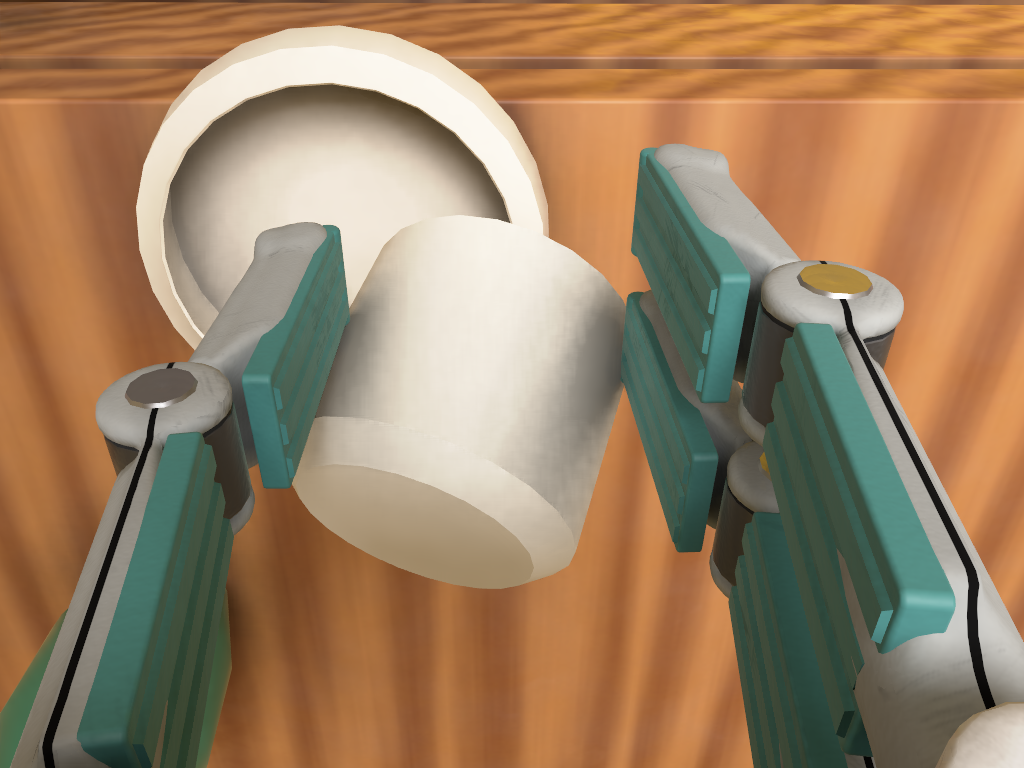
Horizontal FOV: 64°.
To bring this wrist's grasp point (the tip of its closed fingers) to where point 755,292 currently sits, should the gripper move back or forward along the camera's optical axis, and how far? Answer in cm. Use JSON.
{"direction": "back", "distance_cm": 2.9}

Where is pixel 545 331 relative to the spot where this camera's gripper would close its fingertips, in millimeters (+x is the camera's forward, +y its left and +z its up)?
(8, -9, -1)

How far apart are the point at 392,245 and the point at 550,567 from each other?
6.6cm

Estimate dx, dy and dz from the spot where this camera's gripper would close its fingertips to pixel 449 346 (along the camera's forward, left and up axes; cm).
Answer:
(0.2, 0.6, -0.4)

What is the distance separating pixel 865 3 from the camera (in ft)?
1.731

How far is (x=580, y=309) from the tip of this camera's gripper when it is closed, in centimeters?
2.2

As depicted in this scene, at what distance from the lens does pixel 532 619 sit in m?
0.449

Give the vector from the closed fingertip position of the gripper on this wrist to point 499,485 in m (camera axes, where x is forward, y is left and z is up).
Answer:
(-0.004, -0.002, -0.026)

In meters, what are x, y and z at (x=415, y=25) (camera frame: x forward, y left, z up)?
(0.429, 0.050, 0.187)

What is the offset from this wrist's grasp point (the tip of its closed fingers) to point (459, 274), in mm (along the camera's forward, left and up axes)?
(10, 5, 9)

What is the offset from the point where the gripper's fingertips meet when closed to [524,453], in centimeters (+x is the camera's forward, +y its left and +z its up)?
(-0.2, -0.6, -2.1)

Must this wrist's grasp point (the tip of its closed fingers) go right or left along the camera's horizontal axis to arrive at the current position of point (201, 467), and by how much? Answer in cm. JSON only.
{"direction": "left", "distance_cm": 2.9}

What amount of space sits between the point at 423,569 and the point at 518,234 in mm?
66

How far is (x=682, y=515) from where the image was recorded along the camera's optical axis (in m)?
0.114

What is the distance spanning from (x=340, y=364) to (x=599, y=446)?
0.047 meters

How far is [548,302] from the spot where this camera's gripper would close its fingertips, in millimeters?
15

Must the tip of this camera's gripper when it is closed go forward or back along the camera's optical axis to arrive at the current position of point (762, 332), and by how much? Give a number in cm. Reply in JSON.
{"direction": "back", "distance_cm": 3.8}

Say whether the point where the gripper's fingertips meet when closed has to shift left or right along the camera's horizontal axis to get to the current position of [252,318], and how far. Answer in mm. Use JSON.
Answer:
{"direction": "left", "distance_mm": 31}

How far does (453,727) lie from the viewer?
19.64 inches

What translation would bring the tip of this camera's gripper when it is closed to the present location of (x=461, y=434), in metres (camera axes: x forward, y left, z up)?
(-0.006, 0.004, -0.018)
